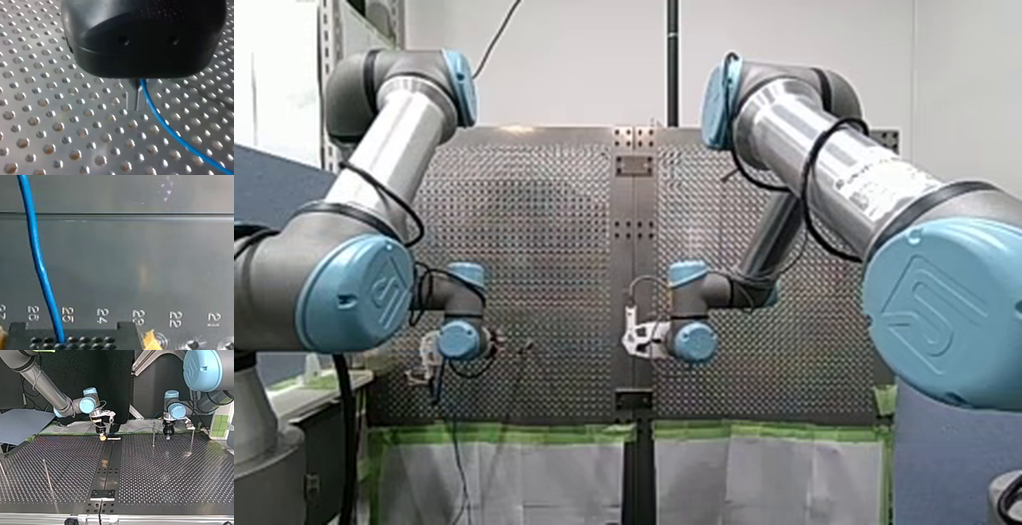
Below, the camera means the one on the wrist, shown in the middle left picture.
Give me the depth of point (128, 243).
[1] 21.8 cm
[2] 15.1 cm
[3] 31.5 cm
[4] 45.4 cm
1
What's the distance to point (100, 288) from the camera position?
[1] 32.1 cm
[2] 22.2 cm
2
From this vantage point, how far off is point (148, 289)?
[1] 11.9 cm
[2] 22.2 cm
2
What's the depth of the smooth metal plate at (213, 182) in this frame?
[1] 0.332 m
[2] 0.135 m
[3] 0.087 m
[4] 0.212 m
4
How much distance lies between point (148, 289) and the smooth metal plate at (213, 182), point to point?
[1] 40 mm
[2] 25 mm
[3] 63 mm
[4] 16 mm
3
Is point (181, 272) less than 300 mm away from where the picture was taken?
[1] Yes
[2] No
1
